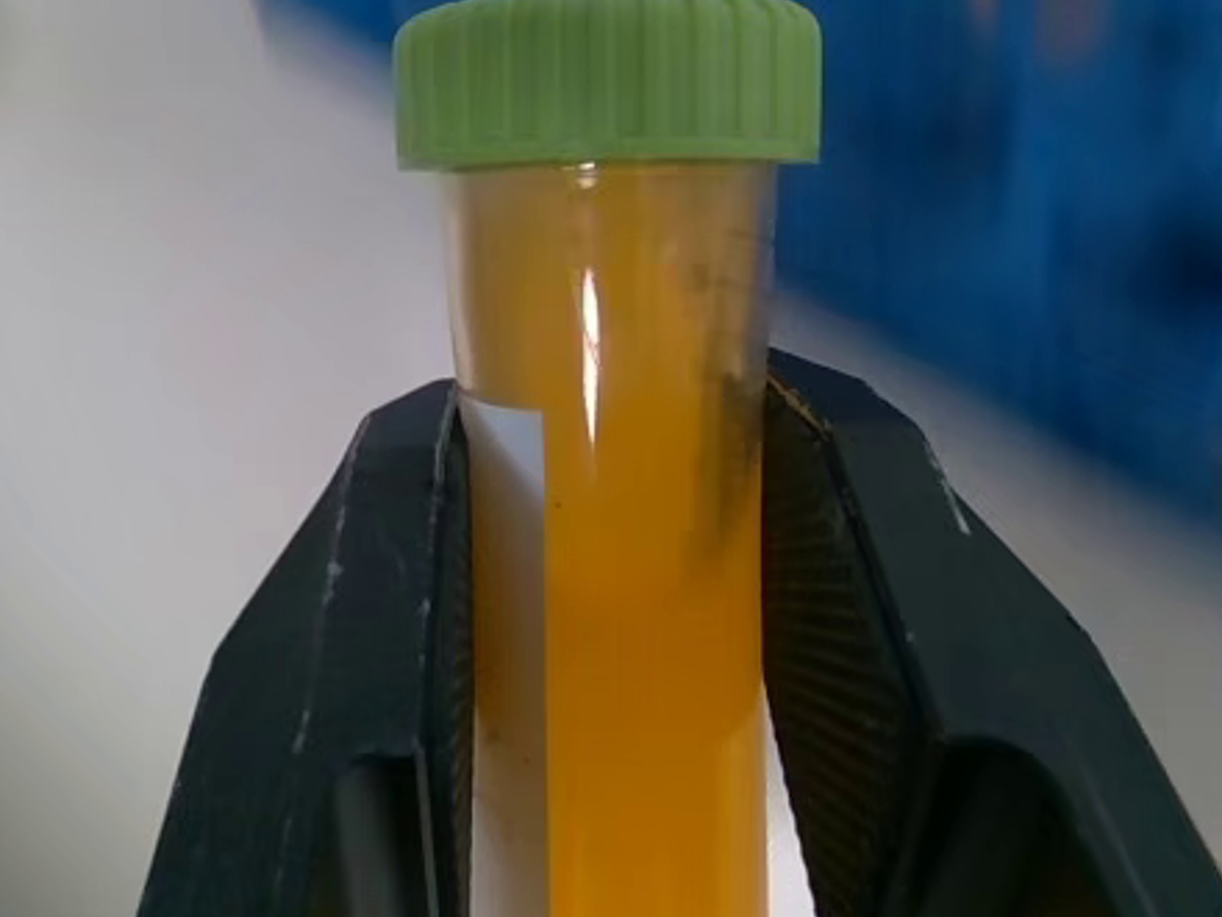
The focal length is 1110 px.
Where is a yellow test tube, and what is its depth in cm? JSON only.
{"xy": [609, 476], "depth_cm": 7.8}
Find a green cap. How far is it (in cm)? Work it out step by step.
Position in the image: (609, 76)
Endpoints: (395, 82), (820, 69)
Size in pixels = √((820 − 395)² + (82 − 69)²) = 425 px
Physical size ≈ 3.1 cm
Distance = focal length × physical size / size in pixels = 1110 × 3.1 / 425 = 8.1 cm
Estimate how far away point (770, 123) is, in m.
0.078
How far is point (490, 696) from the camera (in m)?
0.084
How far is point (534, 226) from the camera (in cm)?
7.8
